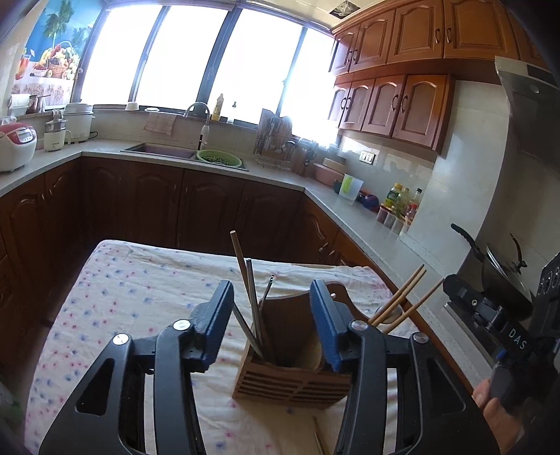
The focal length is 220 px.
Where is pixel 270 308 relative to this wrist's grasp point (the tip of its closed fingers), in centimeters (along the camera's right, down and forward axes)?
(0.2, 4.8, 8.9)

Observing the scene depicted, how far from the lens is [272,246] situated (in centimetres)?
142.5

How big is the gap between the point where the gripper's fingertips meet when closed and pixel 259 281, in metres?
0.340

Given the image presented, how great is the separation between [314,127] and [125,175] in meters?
1.590

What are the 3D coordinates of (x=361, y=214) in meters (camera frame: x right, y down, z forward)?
(0.507, -0.087, 1.112)

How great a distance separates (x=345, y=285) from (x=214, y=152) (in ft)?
3.921

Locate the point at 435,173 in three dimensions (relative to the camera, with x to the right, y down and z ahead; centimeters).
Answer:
(74.0, -25.2, 73.0)

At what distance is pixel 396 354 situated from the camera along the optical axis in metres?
0.063

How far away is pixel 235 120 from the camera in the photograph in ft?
5.220

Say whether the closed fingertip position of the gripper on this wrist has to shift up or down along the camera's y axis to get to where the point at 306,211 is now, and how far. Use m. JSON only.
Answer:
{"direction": "up", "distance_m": 0.137}

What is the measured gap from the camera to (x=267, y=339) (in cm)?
19.6

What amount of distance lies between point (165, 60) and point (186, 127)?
749mm

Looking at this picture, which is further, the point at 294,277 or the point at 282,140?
the point at 282,140

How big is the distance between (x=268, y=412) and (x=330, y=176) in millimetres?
1554

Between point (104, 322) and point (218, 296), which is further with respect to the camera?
point (104, 322)

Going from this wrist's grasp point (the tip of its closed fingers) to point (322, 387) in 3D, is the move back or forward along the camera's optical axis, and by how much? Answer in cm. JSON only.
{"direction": "forward", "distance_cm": 6.2}

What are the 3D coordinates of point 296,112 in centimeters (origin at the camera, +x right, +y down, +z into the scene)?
(24.1, -105.5, 173.3)

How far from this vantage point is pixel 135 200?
1091mm

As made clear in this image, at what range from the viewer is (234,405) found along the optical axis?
0.691 ft

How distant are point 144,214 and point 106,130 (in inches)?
36.47

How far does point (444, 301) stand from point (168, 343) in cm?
73.5

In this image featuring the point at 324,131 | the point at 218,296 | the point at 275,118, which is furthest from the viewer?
the point at 324,131

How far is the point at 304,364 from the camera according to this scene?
20.3cm

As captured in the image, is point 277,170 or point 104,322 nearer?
point 104,322

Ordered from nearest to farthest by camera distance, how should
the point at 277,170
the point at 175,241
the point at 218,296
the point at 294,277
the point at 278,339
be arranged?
the point at 218,296
the point at 278,339
the point at 294,277
the point at 175,241
the point at 277,170

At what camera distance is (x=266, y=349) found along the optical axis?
188mm

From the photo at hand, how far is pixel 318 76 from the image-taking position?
5.238 feet
